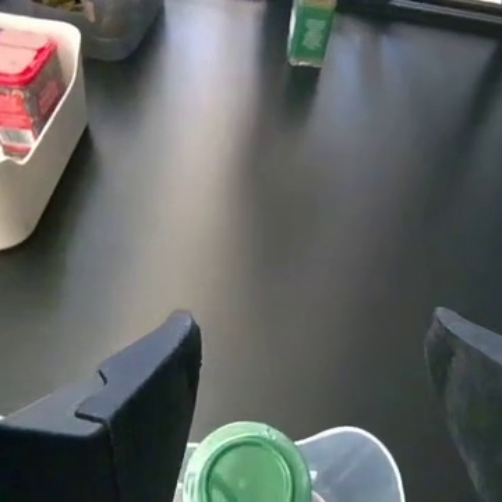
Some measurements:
[request] In the camera frame (x right, y down, z forward), what are the coordinates of the green lid if the origin is placed at the point where the gripper's fingertips meet? Use cm.
[reply] -1.9, 5.4, 4.8
